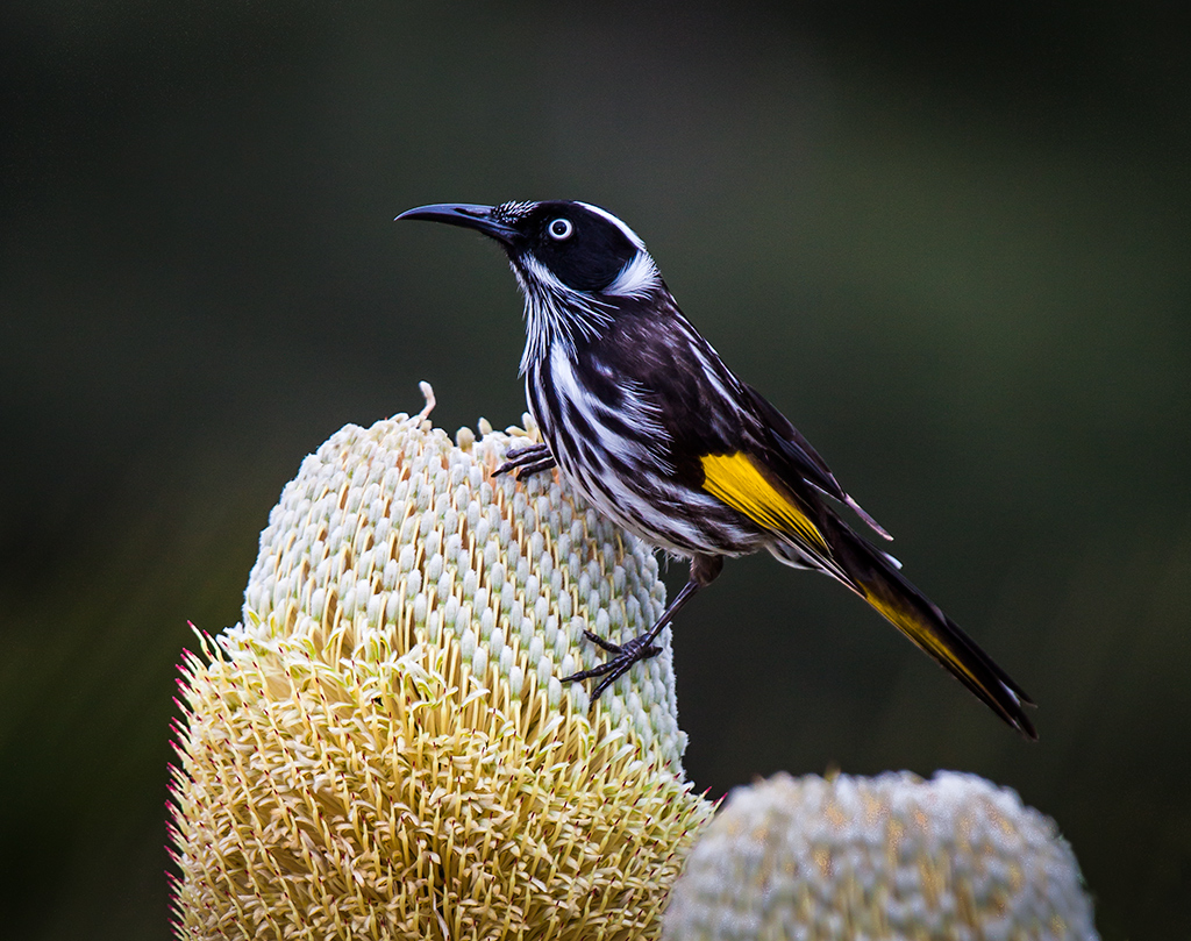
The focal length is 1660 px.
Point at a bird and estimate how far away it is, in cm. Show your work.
Position in the image: (683, 439)
Edge pixels: (449, 205), (1031, 739)
Size in pixels = sqrt((1031 - 449)^2 + (739 - 205)^2) = 790 px
True size ≈ 17.0 cm
Distance = focal length * true size / size in pixels = 1660 * 17.0 / 790 = 35.7 cm
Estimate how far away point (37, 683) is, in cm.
35.8
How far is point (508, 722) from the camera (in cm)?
30.0
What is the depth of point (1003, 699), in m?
0.311
